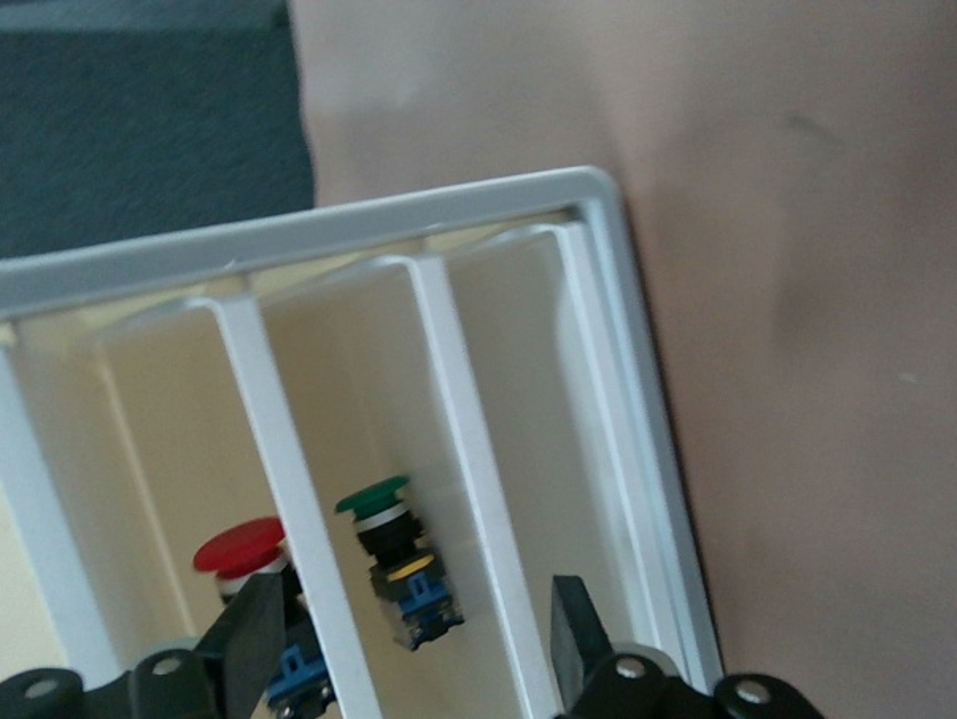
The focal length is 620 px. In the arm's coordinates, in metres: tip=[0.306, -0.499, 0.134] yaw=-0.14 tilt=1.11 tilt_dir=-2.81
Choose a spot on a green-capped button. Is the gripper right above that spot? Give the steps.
Green-capped button: at (374, 501)
Going straight down, the gripper lands at: (760, 460)
Offset right in the image ≈ -0.122 m
Offset up in the image ≈ -0.061 m
Image right, in the arm's axes = (cos(yaw), sin(yaw)) = (cos(-0.14), sin(-0.14)) = (0.990, -0.140)
Image up, in the arm's axes = (-sin(yaw), cos(yaw)) = (0.140, 0.990)
Move = offset right × image right + offset up × image up = -0.122 × (0.990, -0.140) + (-0.061) × (0.140, 0.990) = (-0.129, -0.043) m
New position = tip + move = (0.306, -0.499) + (-0.129, -0.043) = (0.177, -0.542) m
Length of the move = √((-0.129)² + (-0.043)²) = 0.136 m
Lined up (within 0.02 m)? 0.136 ≥ 0.02, so no
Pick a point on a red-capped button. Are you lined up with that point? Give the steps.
Red-capped button: at (242, 549)
Going straight down, the gripper lands at: (760, 460)
Offset right in the image ≈ -0.097 m
Offset up in the image ≈ -0.039 m
Image right, in the arm's axes = (cos(yaw), sin(yaw)) = (cos(-0.14), sin(-0.14)) = (0.990, -0.140)
Image up, in the arm's axes = (-sin(yaw), cos(yaw)) = (0.140, 0.990)
Move = offset right × image right + offset up × image up = -0.097 × (0.990, -0.140) + (-0.039) × (0.140, 0.990) = (-0.101, -0.025) m
New position = tip + move = (0.306, -0.499) + (-0.101, -0.025) = (0.205, -0.524) m
Length of the move = √((-0.101)² + (-0.025)²) = 0.104 m
Lined up (within 0.02 m)? 0.104 ≥ 0.02, so no
